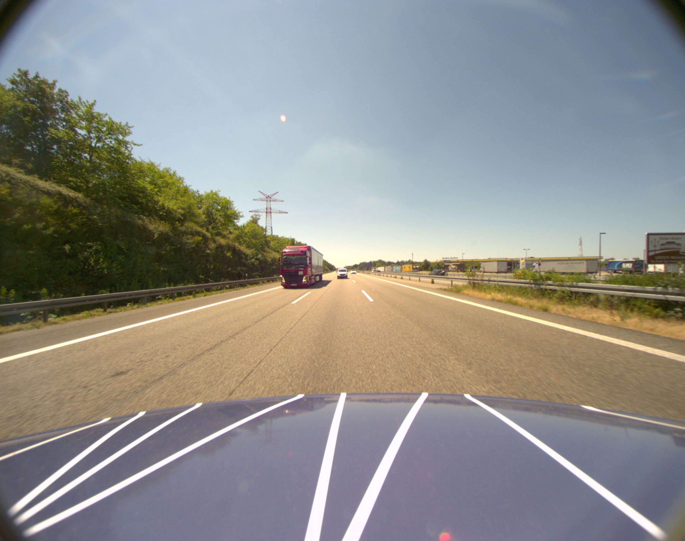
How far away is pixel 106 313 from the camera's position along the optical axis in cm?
1019

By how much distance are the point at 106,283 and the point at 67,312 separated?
9.65 ft

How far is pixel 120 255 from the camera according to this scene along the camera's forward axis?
13920mm

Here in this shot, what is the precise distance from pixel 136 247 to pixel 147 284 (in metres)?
2.42

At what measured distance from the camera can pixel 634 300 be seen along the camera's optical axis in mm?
6643

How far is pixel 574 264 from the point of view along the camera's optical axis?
5872 cm

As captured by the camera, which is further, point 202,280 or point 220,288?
point 220,288

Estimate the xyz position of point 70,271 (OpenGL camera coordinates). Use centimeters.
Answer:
(-1233, 6, -1086)

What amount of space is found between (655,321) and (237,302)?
15.4 metres

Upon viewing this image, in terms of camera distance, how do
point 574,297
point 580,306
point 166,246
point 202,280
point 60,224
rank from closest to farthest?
point 580,306
point 574,297
point 60,224
point 166,246
point 202,280

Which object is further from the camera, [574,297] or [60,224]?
[60,224]

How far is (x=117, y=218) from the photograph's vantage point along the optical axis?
1440cm

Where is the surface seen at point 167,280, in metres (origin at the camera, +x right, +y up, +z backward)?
(-12.71, -0.53, -17.32)

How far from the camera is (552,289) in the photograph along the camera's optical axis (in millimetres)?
9355

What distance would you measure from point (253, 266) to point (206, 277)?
1147 cm

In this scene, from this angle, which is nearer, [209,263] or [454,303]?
[454,303]

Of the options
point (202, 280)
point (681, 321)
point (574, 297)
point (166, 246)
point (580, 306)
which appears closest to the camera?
point (681, 321)

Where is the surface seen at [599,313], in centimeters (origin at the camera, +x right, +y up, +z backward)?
(803, -128, -756)

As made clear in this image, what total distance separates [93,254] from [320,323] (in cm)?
1290

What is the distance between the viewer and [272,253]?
4823 cm

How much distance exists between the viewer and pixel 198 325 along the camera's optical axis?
7685 millimetres

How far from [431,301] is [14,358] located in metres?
12.9

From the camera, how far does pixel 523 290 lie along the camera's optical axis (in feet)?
34.0
